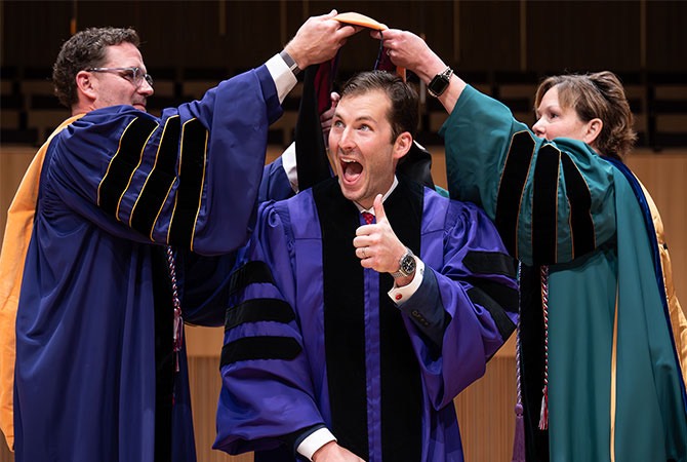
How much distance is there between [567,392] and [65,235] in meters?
1.50

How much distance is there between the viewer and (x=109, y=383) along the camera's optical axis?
206 inches

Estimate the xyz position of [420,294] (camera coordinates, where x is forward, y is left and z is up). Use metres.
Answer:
(4.48, -0.19, -0.15)

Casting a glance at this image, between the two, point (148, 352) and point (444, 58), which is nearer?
point (148, 352)

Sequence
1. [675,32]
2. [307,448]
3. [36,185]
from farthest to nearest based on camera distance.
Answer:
1. [675,32]
2. [36,185]
3. [307,448]

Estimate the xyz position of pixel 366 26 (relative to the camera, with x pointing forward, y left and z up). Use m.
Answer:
(5.10, -0.06, 0.56)

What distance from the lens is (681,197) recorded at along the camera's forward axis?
13.1m

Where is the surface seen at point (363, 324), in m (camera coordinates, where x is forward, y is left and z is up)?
(4.88, -0.05, -0.25)

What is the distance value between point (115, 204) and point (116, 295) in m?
0.35

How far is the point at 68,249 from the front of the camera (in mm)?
5293

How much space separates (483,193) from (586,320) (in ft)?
1.61

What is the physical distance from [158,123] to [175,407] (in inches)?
36.8

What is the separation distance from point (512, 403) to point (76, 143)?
2380mm

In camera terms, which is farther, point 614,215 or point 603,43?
point 603,43

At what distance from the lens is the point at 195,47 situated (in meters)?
20.5

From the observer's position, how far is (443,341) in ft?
15.2

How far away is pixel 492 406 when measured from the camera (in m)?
6.92

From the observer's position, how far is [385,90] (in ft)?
16.3

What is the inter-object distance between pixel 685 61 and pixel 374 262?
16330 mm

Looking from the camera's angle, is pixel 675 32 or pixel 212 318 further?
pixel 675 32

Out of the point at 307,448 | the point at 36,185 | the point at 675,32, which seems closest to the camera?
the point at 307,448

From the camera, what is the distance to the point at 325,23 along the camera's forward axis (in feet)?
16.8

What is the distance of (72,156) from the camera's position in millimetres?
5223
